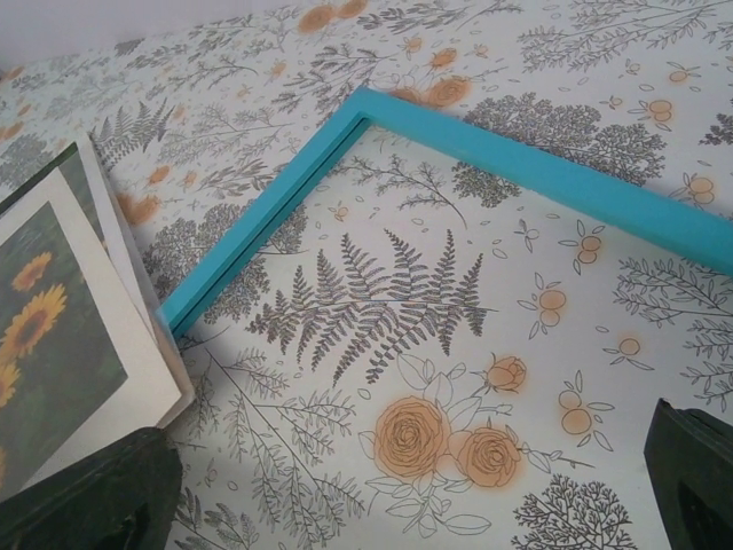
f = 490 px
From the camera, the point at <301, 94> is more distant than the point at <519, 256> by 16.4 centimeters.
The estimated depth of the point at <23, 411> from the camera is 35.8 centimeters.
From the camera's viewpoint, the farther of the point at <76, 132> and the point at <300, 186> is the point at <76, 132>.
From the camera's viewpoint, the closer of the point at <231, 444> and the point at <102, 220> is the point at <231, 444>.
